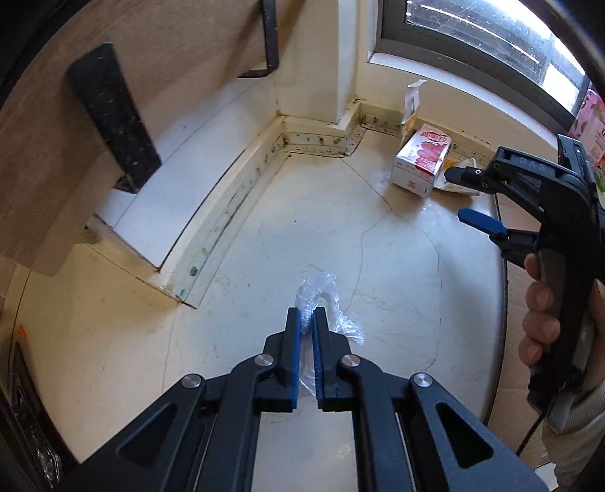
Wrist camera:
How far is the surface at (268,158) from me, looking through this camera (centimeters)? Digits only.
28.9
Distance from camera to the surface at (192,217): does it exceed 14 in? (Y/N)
N
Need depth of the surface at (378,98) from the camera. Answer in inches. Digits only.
11.7
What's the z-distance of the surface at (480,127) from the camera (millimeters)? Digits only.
249
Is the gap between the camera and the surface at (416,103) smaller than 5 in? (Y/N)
N
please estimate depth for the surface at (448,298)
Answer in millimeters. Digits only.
200
